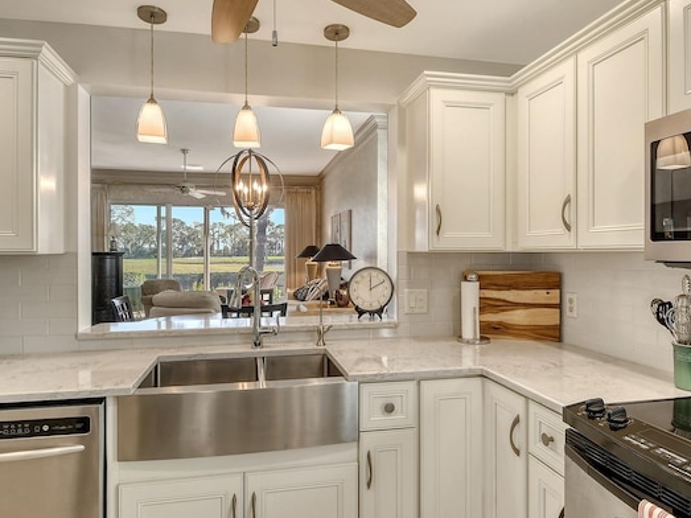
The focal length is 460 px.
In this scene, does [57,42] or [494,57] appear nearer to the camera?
[57,42]

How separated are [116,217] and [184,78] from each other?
19.2 feet

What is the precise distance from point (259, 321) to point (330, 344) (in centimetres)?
37

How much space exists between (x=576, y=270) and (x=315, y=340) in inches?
51.1

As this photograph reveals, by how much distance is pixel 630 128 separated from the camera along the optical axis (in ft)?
4.92

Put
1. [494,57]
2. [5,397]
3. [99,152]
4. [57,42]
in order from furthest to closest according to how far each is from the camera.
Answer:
[99,152]
[494,57]
[57,42]
[5,397]

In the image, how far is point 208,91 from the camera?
2184 mm

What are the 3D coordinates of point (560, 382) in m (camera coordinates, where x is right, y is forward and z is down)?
(0.73, 1.56, 0.42)

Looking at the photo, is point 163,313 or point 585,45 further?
point 163,313

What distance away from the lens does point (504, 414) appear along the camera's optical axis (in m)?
1.64

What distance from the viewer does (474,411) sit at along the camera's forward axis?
1.75 m

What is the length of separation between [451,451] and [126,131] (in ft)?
15.3

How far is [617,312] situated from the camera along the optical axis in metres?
1.93

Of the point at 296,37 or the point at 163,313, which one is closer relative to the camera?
the point at 296,37

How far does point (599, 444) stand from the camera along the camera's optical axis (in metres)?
1.13

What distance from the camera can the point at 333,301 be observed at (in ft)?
14.1

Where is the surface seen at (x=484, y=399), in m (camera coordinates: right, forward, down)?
(0.53, 1.76, 0.54)

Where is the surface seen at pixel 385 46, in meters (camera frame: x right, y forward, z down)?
(0.20, 2.31, -1.07)

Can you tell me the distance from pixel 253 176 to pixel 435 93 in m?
1.10

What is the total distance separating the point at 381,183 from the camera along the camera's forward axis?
3256mm

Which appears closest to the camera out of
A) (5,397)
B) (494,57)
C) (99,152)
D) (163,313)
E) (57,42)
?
(5,397)

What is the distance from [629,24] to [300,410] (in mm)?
1692

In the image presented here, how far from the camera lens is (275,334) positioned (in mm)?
2183
